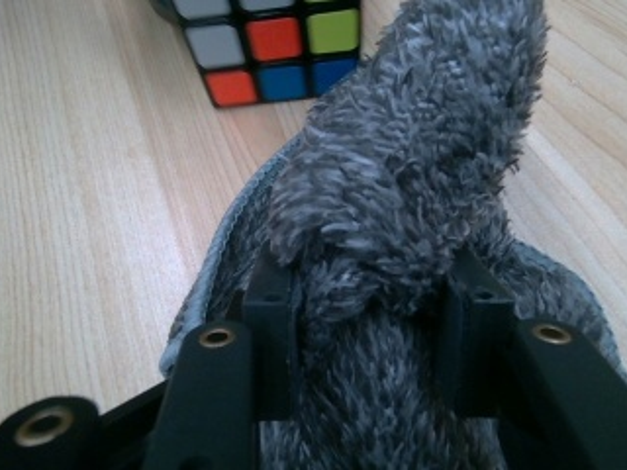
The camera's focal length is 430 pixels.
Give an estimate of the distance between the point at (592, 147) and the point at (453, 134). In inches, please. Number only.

4

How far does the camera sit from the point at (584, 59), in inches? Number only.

6

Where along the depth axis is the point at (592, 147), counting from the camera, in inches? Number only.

6

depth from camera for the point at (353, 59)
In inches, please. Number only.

6

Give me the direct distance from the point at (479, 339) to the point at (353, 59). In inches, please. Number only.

4

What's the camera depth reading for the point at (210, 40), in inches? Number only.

5

